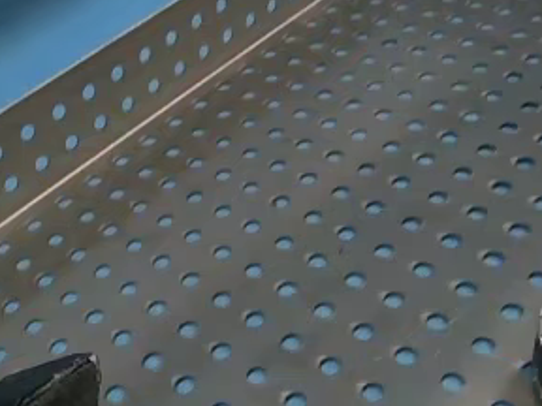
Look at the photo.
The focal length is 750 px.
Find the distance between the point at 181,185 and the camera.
29.4 cm
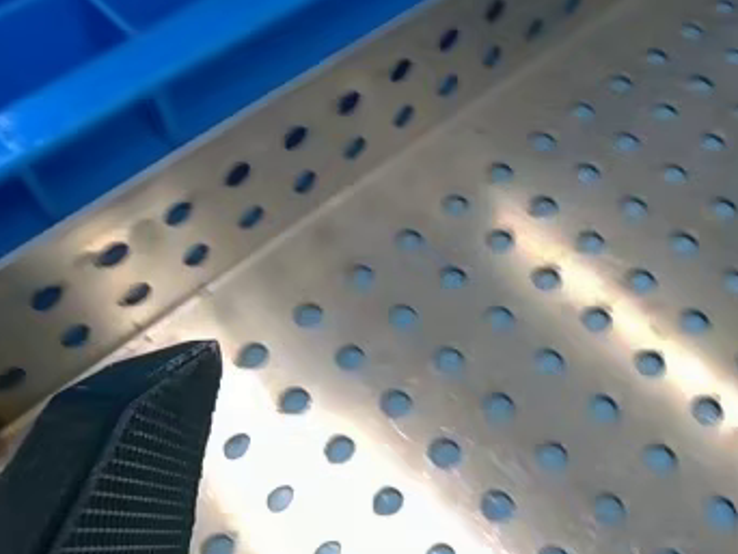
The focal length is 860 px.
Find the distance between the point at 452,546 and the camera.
17.0 cm
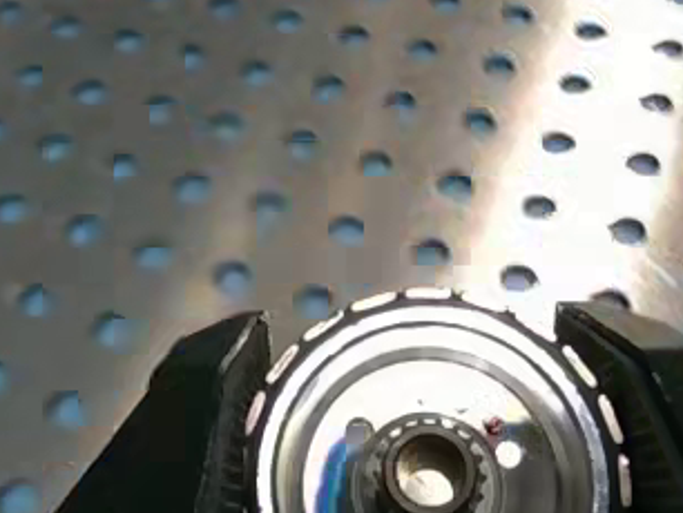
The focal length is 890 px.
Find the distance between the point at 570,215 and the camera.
17.5 cm
